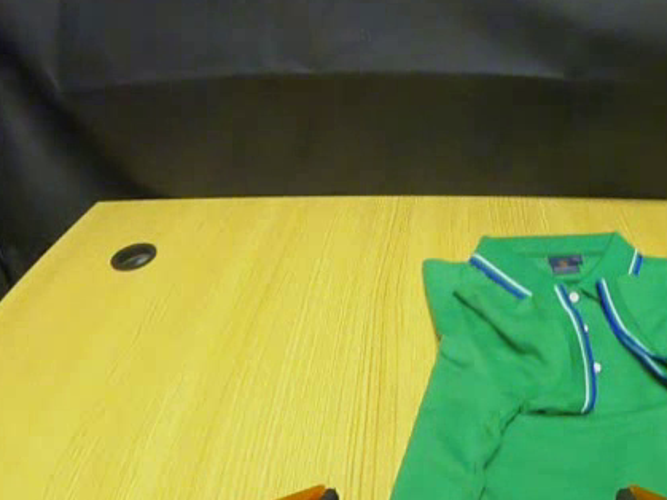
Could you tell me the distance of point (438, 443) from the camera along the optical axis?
0.927ft

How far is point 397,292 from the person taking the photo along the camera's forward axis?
420mm

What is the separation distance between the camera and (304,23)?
434 millimetres

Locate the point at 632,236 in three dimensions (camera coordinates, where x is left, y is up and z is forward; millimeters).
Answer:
(-292, 16, 438)

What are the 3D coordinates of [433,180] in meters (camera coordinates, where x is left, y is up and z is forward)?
(-0.105, 0.084, 0.528)

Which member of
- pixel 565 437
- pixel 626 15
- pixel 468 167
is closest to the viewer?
pixel 565 437

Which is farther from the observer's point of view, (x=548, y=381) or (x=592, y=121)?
(x=592, y=121)

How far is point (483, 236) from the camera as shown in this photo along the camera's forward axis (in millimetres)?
462

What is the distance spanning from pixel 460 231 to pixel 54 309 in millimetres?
417

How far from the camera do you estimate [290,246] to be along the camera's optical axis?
0.496 meters

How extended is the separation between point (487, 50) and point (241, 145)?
10.76 inches

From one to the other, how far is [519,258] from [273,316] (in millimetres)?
217

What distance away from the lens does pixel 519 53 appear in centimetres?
41.7

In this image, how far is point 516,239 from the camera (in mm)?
450

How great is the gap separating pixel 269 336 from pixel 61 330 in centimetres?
21.2

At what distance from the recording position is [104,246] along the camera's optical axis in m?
0.539

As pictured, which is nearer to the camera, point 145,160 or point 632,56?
point 632,56

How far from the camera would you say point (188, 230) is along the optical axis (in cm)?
54.3

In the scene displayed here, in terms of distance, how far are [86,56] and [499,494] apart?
0.584m

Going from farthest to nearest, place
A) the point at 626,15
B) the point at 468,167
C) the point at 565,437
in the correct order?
the point at 468,167, the point at 626,15, the point at 565,437

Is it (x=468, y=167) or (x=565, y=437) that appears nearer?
(x=565, y=437)

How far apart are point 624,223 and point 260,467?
0.426m

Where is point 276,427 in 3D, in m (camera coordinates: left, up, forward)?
(0.044, -0.130, 0.319)
